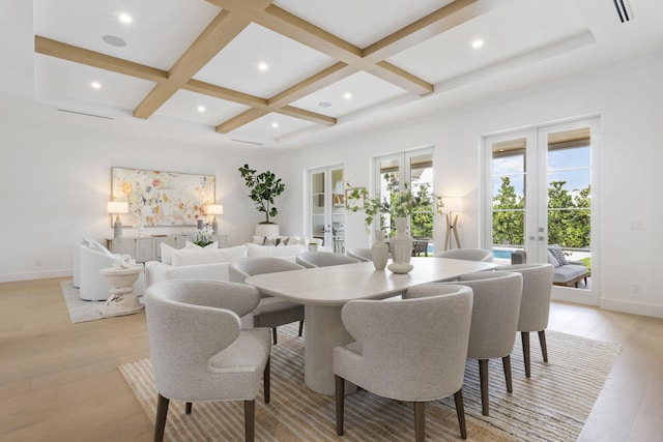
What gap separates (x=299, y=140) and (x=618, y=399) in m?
6.64

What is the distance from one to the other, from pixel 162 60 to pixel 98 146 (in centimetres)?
384

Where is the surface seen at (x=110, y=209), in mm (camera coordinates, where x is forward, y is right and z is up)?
(6473, -4194, 216)

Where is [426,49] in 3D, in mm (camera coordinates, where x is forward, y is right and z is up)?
(3754, 1042, 1891)

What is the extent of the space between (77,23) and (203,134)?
11.6 feet

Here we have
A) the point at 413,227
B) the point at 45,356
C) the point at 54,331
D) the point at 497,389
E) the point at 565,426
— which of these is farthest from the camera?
the point at 413,227

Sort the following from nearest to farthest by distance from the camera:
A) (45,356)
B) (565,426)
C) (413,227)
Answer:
1. (565,426)
2. (45,356)
3. (413,227)

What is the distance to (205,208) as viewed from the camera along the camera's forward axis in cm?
799

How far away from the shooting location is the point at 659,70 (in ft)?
12.1

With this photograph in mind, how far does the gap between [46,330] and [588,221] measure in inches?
243

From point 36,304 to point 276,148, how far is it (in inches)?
217

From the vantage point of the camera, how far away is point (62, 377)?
236 cm

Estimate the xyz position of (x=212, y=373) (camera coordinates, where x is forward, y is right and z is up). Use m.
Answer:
(1.46, -0.51, -0.65)

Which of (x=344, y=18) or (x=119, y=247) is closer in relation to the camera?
(x=344, y=18)

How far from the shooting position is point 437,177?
18.6 feet

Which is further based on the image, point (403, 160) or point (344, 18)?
point (403, 160)

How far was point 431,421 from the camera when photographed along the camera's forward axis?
1820mm

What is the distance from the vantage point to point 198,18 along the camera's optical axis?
313 centimetres

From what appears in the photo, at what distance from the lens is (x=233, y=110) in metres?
5.84

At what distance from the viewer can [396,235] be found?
2529 millimetres

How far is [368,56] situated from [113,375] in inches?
144

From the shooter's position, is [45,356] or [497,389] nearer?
[497,389]

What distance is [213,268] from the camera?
12.8ft
